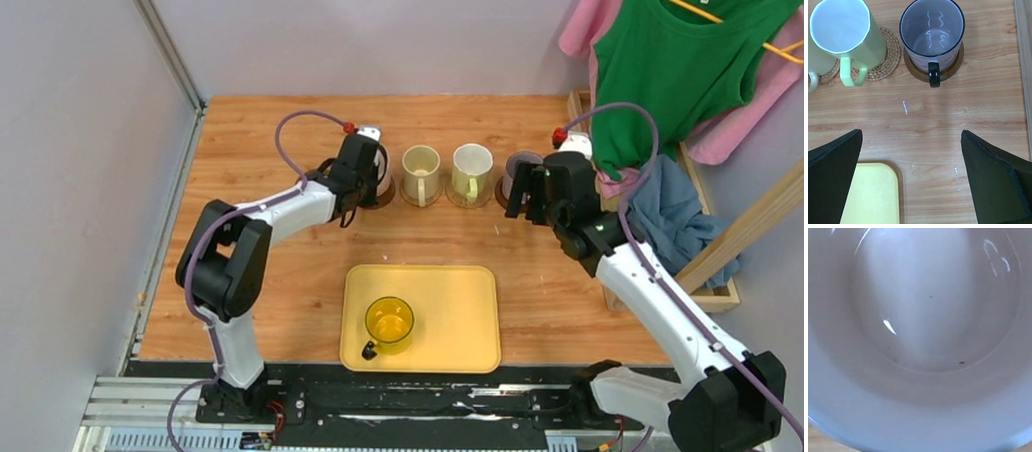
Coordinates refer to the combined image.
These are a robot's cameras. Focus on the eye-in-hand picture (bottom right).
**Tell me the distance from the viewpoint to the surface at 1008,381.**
11.2 centimetres

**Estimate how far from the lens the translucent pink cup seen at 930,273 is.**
15.1 centimetres

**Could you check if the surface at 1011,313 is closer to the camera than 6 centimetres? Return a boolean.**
False

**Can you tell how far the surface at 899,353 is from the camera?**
14.9 centimetres

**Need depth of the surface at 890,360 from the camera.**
14.3 centimetres

